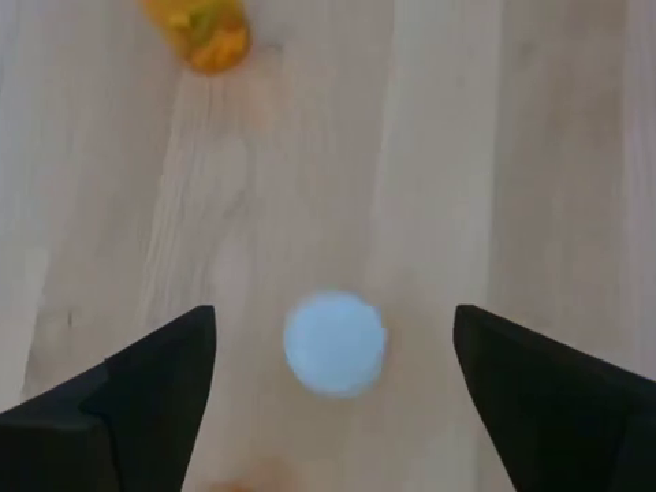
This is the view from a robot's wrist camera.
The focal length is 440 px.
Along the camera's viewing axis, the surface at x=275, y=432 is 16.7 cm out.
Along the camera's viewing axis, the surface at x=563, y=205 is 17.4 cm out.
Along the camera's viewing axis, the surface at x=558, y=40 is 18.7 cm out.
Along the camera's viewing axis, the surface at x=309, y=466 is 16.4 cm out.
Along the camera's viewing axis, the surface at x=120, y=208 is 18.9 cm out.
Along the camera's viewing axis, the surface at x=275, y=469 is 16.5 cm out.
